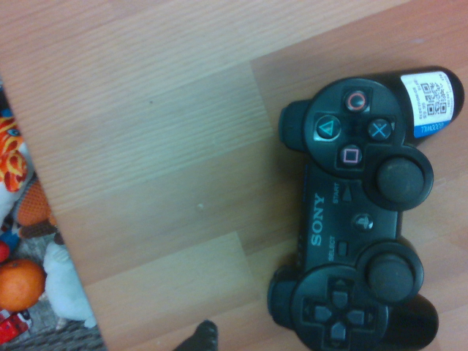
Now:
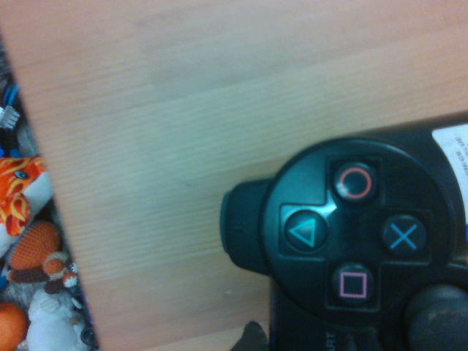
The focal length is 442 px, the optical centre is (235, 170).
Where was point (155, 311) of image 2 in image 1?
[135, 227]
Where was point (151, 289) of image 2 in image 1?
[129, 208]
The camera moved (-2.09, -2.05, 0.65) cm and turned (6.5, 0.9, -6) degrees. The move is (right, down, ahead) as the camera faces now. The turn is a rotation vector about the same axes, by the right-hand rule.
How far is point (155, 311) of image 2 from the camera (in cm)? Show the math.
Same point in image 1: (135, 227)
Lens distortion: small
With the camera's turn undone = (135, 227) rotated by (-6.5, -0.9, 6) degrees = (117, 268)
Disparity in y = 268 - 311 = -43 px
Pixels from centre = 268 - 170 = 98 px
Depth = (focal length * move down - pixels from centre * move ahead) / disparity = (442 * (-2.05) - 98 * 0.65) / (-43) = (-906.1 - 63.7) / (-43) = -969.8 / (-43) = 22.6 cm
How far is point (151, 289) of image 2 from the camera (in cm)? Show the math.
Same point in image 1: (129, 208)
Lens distortion: small
With the camera's turn undone = (129, 208) rotated by (-6.5, -0.9, 6) degrees = (114, 247)
Disparity in y = 247 - 289 = -42 px
Pixels from centre = 247 - 170 = 77 px
Depth = (focal length * move down - pixels from centre * move ahead) / disparity = (442 * (-2.05) - 77 * 0.65) / (-42) = (-906.1 - 50.05) / (-42) = -956.15 / (-42) = 22.8 cm
